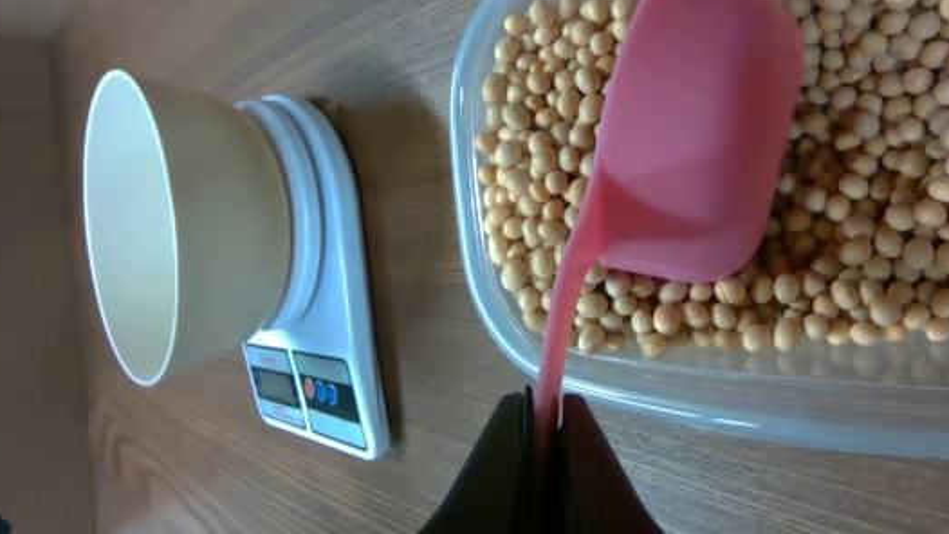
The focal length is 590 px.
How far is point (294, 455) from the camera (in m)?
0.422
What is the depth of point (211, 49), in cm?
47.5
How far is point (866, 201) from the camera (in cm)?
13.2
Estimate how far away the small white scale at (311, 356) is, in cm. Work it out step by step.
Actual size ≈ 21.4 cm
Opposite edges: (277, 96), (323, 443)
Size in the image = sqrt((323 - 277)^2 + (443 - 96)^2) = 350 px
Depth = focal length * actual size / size in the image = 590 * 21.4 / 350 = 36.1 cm
